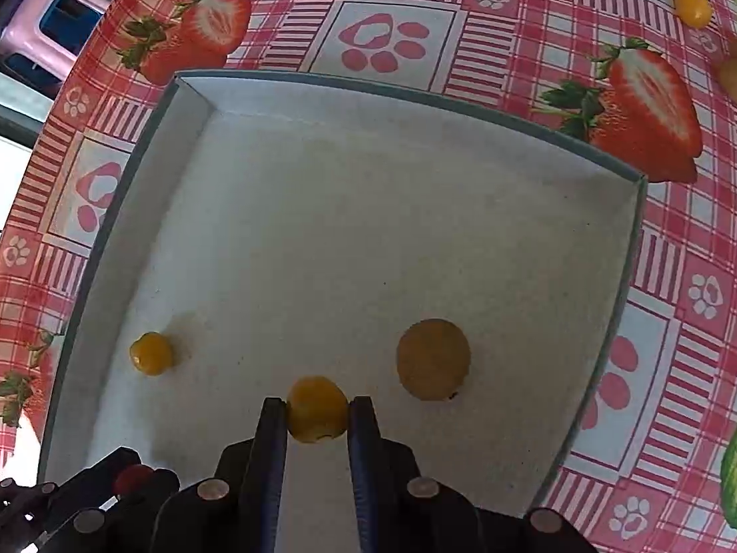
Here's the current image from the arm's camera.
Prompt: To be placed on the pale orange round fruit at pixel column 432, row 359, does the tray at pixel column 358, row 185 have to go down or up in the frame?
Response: Down

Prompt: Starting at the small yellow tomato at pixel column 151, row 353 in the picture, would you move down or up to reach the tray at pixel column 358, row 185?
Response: Up

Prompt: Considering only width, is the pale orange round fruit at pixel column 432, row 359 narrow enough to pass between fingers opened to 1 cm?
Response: No

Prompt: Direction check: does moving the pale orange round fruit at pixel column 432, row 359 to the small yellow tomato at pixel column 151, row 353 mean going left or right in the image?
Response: Left

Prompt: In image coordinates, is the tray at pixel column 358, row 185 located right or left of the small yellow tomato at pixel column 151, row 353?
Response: Right

